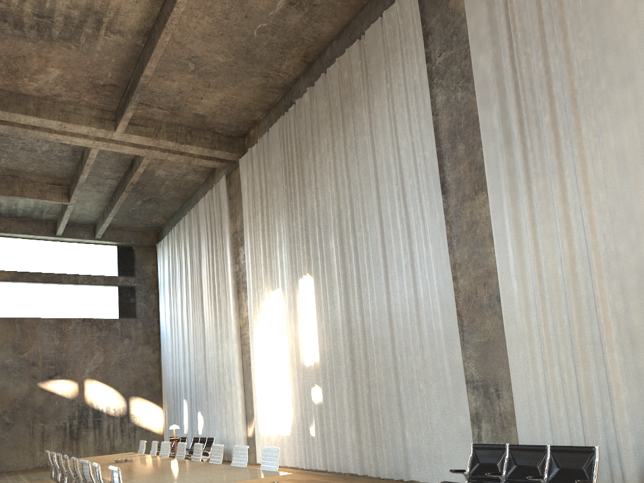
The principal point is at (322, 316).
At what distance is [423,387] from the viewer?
30.6 ft

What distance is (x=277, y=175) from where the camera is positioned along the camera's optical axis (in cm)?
1403

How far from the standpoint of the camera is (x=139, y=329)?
2303cm

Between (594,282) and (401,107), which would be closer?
(594,282)

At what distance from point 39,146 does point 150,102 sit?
4.16m

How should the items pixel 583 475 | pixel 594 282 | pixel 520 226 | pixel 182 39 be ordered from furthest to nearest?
1. pixel 182 39
2. pixel 520 226
3. pixel 594 282
4. pixel 583 475

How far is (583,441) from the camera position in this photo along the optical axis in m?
6.89

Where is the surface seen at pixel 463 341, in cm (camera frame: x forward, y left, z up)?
(878, -225, -41)

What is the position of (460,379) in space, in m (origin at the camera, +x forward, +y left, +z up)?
(8.65, -2.17, -0.99)

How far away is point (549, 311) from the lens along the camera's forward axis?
24.0 ft

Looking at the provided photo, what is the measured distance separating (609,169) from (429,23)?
4.70m

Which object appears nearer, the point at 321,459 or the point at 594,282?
the point at 594,282

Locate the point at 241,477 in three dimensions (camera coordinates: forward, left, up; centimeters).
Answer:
(633, 92, -184)

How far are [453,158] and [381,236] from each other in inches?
77.4

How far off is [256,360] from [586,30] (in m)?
10.6

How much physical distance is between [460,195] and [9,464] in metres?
18.7

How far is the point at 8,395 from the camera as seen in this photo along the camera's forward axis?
66.1 ft

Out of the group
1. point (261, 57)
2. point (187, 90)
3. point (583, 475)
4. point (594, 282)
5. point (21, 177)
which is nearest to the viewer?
point (583, 475)

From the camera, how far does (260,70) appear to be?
42.8 ft

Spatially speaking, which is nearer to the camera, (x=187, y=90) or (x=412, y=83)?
(x=412, y=83)

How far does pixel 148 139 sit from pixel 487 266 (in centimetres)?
1032

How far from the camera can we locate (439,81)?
9.34 metres

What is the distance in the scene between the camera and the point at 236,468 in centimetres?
734
